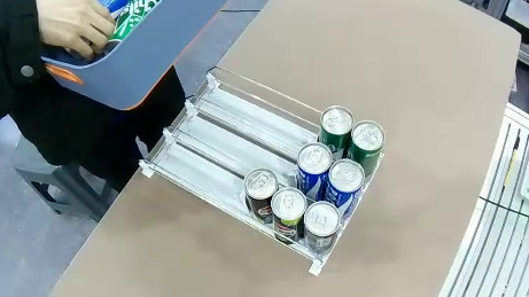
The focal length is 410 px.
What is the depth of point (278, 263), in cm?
68.2
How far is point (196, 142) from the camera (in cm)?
78.8
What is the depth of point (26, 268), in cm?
172.1
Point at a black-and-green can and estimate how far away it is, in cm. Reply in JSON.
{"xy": [368, 134], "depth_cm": 58.7}
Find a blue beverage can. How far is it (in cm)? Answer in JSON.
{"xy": [314, 157], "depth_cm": 58.8}
